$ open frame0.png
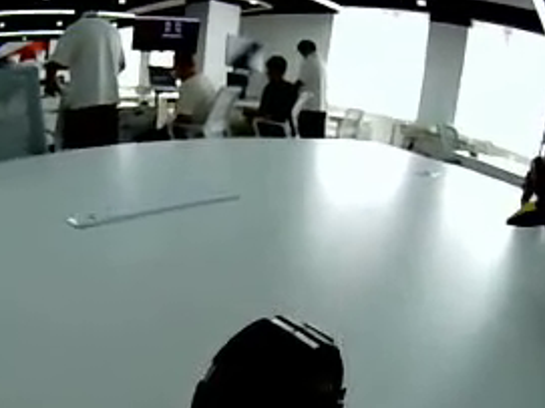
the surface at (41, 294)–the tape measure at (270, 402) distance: 26.9 cm
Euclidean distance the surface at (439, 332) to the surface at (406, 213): 38.4 cm
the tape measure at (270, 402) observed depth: 18.7 cm
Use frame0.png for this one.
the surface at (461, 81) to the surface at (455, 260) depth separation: 550.0 cm
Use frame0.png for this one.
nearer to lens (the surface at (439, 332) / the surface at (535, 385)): the surface at (535, 385)
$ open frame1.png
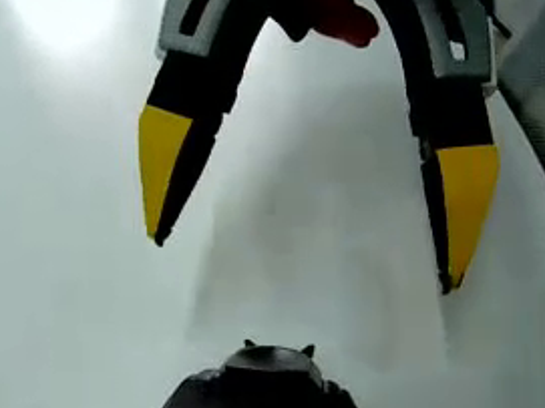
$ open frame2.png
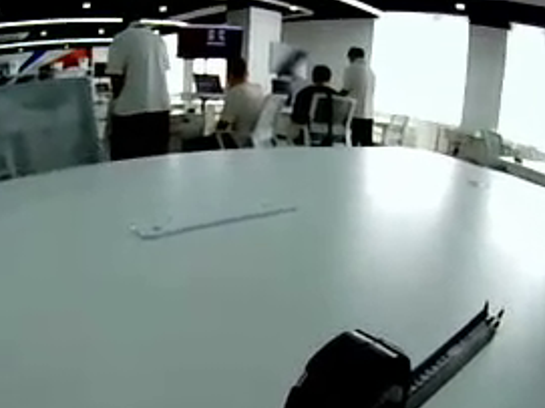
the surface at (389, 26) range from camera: 698.9 cm
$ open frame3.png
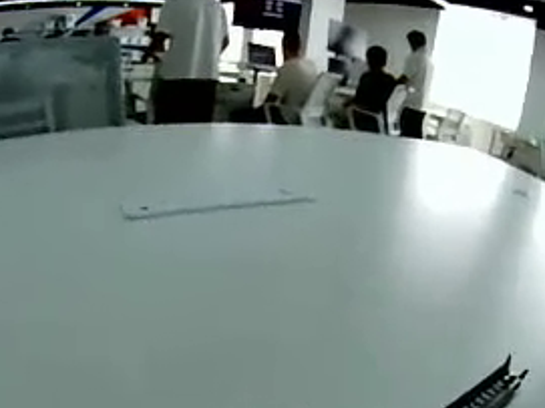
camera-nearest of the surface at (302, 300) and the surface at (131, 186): the surface at (302, 300)
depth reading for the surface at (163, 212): 49.5 cm
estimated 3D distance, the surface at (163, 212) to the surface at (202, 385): 27.9 cm
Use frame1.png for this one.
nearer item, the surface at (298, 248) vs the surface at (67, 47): the surface at (298, 248)
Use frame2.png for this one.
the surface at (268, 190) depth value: 82.9 cm
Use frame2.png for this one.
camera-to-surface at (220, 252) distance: 52.6 cm
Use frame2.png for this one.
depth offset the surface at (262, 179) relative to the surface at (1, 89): -21.4 cm
